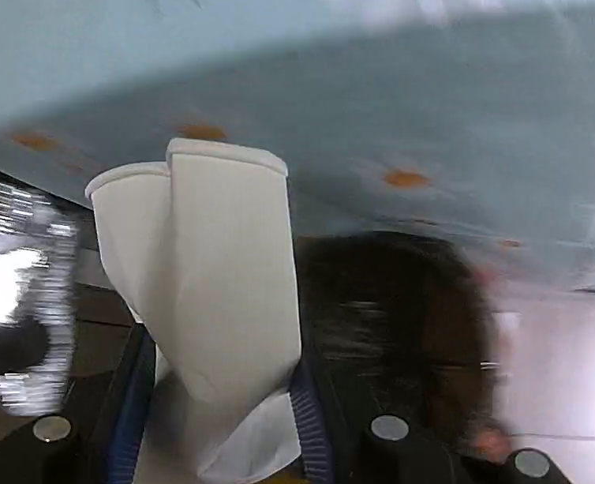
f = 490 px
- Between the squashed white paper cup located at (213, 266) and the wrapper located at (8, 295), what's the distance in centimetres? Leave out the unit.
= 10.2
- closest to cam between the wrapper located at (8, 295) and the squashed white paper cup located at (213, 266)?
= squashed white paper cup
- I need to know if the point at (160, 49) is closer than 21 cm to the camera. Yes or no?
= yes
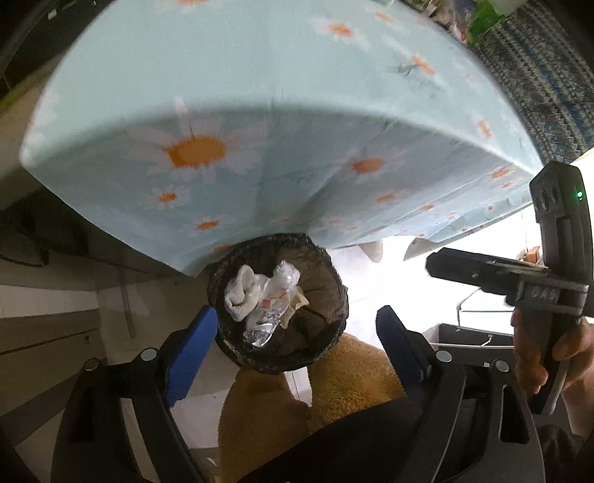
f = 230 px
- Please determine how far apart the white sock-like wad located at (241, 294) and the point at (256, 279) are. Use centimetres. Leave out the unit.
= 4.4
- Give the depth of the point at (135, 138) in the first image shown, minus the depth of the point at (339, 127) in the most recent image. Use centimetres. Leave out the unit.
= 12.8
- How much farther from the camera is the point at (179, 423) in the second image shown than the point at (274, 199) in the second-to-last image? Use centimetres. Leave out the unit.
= 57.8
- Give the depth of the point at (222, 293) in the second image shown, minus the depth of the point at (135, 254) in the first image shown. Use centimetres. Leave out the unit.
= 27.0
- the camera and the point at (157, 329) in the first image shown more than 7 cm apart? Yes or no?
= yes
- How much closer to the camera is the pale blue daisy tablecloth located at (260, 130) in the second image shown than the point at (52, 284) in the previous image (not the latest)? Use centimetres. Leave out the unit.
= 8.1
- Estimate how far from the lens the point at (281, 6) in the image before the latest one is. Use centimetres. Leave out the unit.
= 12.6
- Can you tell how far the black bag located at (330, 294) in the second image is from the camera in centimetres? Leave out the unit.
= 43.8
